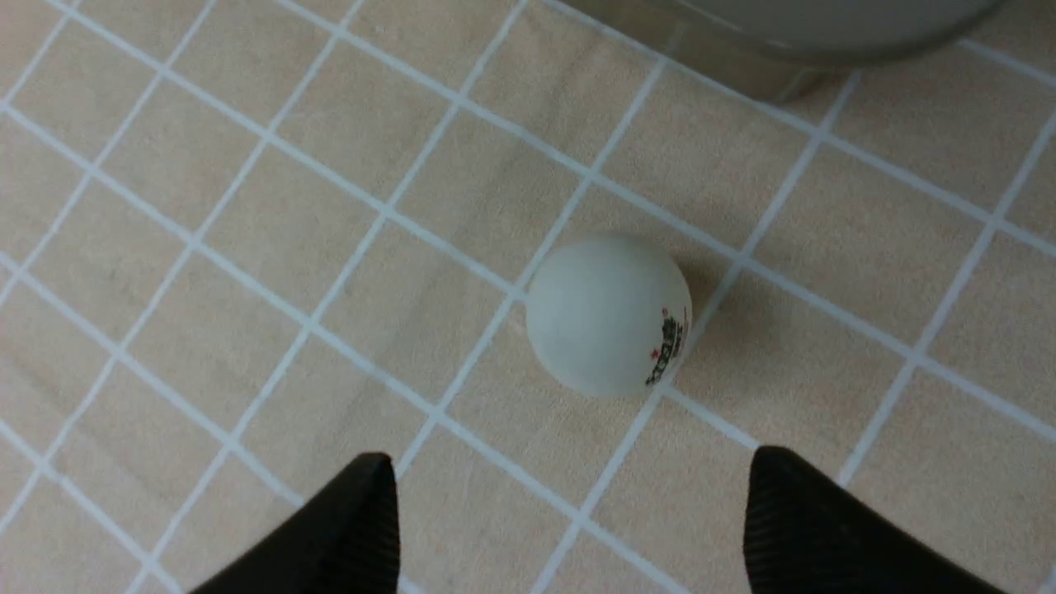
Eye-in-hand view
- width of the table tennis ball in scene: 1.5 in.
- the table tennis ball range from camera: 6.5 in.
